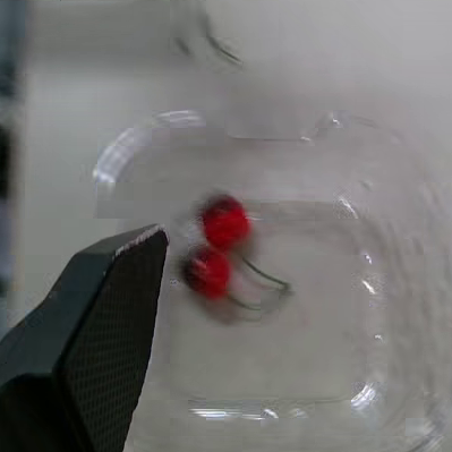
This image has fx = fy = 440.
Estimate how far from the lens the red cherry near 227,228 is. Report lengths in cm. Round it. 25cm
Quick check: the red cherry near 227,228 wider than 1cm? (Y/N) Y
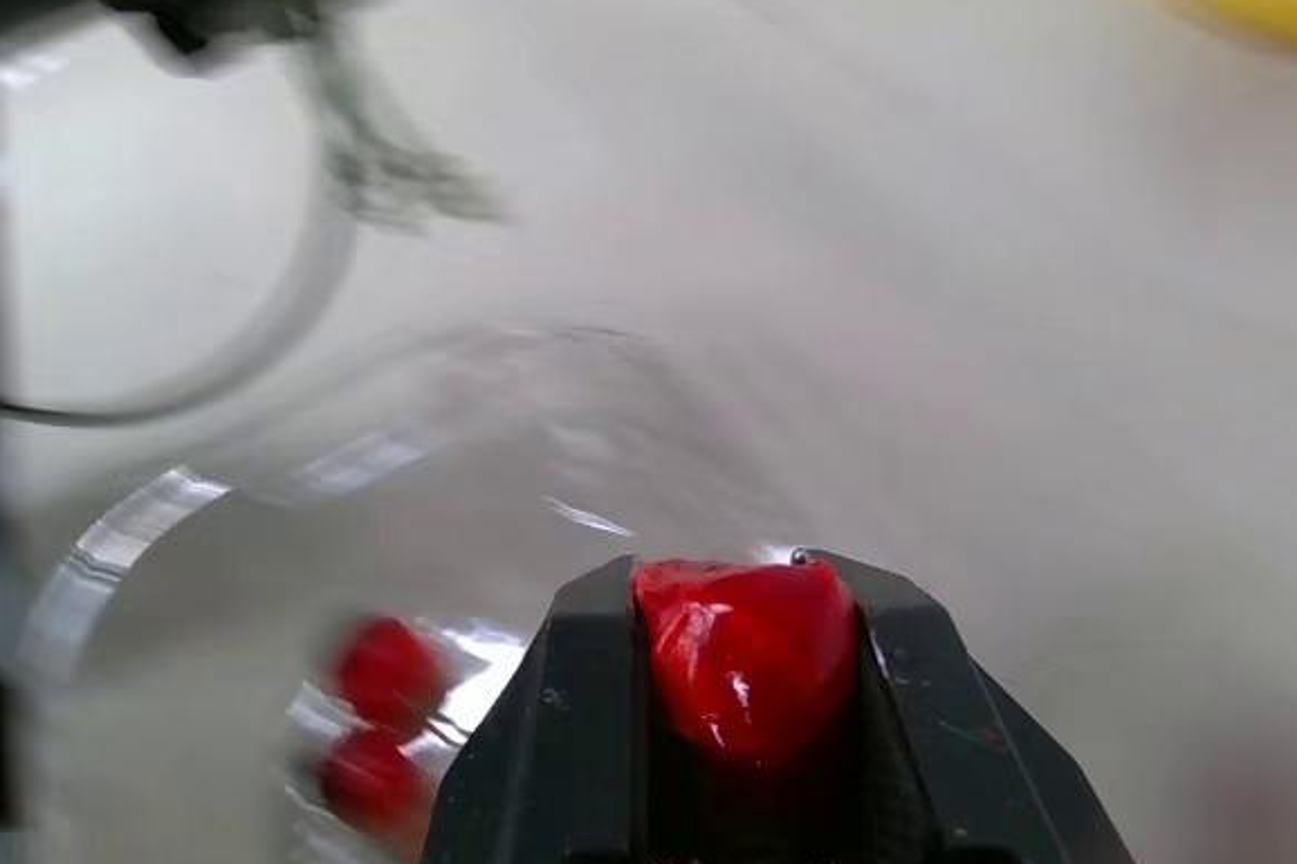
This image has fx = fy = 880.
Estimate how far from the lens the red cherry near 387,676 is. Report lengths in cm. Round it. 24cm
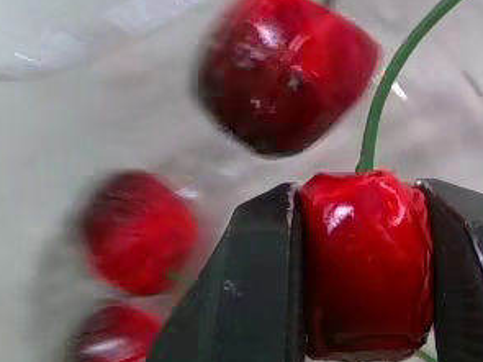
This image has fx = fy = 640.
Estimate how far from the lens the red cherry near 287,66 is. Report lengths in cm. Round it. 11cm
